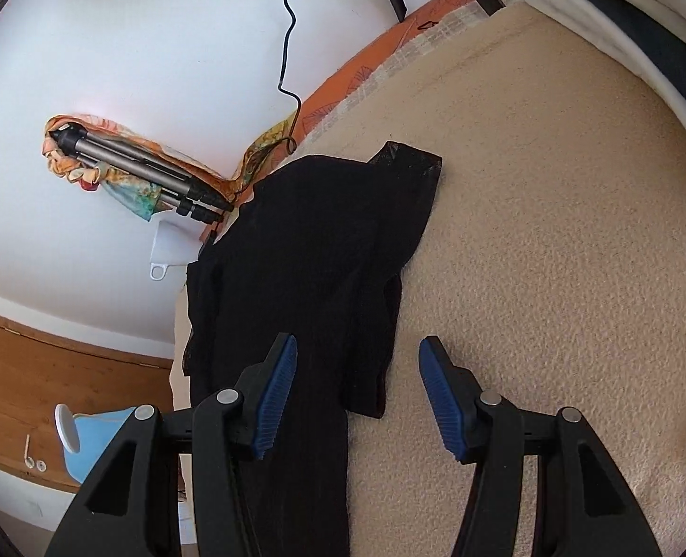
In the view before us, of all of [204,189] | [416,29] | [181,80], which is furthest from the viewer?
[204,189]

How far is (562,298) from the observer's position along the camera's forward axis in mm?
81

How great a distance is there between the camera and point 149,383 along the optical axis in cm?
129.3

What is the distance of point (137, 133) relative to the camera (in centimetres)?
29.1

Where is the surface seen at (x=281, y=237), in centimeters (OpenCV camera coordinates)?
(-4.8, -3.2, 22.1)

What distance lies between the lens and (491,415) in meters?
0.066

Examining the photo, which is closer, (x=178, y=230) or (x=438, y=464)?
(x=438, y=464)

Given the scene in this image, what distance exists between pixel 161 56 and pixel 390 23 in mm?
257

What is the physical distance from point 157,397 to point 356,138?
1.676m

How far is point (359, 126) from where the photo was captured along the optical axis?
0.642 ft

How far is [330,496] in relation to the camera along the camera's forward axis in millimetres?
134

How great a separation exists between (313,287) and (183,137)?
1.058 ft

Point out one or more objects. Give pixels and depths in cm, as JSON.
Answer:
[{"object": "black garment", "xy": [313, 261], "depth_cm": 18.0}, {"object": "folded metal tripod", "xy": [139, 166], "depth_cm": 29.9}]

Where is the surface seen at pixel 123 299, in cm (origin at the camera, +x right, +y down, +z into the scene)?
(-81.5, 8.6, 85.0)

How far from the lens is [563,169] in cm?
8.5

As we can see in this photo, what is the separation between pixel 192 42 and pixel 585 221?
367 millimetres

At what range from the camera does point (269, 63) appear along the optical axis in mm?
252

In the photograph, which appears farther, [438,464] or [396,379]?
[396,379]
